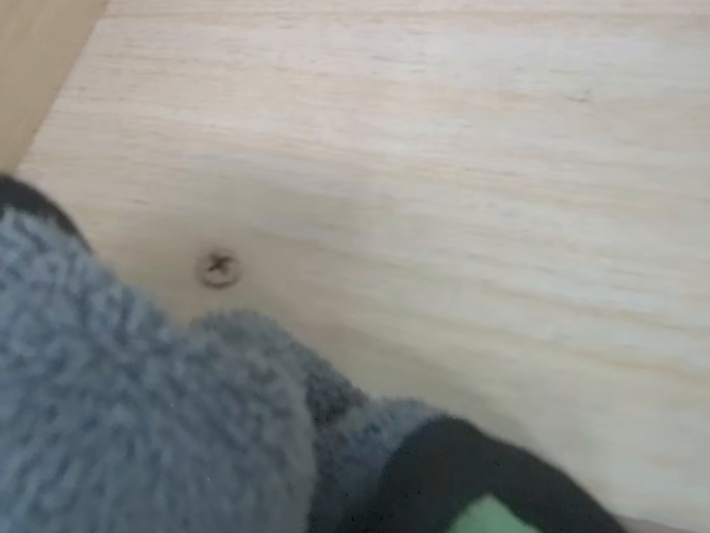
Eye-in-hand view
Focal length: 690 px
Query: Work out how far the point at (103, 193) is from the camera's viewpoint. Tell me briefly.
Result: About 5.7in from the camera.
Query: What's the depth to the point at (665, 290)? Answer in a sentence.
Result: The camera is 5.2in from the point at (665, 290).
Query: How far are the point at (451, 384) and the point at (665, 290) from each other? Tell me briefly.
Result: 1.6in
Query: Report the depth value at the point at (684, 16). Tell me briefly.
Result: About 6.8in from the camera.
Query: How far does the camera sit from the point at (511, 2)? Answer in a sentence.
Result: It's 6.9in away.
Query: Can you tell how far the point at (24, 55) is from the camera? Tell me briefly.
Result: 5.7in.
Query: How far does the point at (684, 16) sit from the point at (103, 193)? Tell me briefly.
Result: About 5.4in apart.
